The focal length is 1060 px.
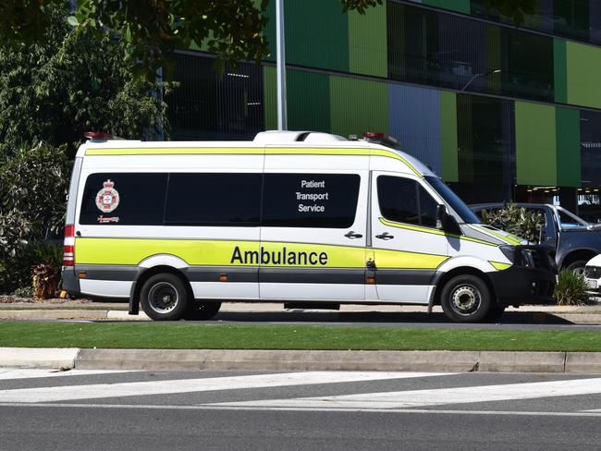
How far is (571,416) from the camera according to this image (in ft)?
26.6

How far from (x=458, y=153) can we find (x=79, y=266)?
1087 inches

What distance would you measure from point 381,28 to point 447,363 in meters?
29.6

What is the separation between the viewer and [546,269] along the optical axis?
15398mm

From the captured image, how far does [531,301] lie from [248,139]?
2053cm

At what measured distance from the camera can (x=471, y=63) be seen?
42.4 metres

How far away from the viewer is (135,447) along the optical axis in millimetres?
7086

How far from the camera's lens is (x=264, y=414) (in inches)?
327

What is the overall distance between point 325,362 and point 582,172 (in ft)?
130

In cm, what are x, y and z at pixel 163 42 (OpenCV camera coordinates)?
(-136, -180, 1048)

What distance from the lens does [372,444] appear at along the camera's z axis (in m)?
7.15

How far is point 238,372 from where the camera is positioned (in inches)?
418

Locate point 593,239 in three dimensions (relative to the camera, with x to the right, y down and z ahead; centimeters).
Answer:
(564, 28, 2047)

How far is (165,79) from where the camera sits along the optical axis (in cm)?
1109

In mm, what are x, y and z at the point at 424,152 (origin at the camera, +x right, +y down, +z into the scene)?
(4708, -2748, 40188)

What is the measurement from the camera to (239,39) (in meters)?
11.2

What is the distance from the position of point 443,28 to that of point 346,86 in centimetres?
619

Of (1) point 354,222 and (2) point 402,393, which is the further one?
(1) point 354,222

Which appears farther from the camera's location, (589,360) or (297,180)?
(297,180)

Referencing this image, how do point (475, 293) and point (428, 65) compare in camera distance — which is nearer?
point (475, 293)

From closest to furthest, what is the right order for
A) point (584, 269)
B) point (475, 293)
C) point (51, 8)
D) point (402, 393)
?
point (402, 393) → point (475, 293) → point (584, 269) → point (51, 8)

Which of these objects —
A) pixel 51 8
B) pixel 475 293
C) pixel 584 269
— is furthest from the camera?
pixel 51 8

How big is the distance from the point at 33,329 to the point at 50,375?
317 centimetres
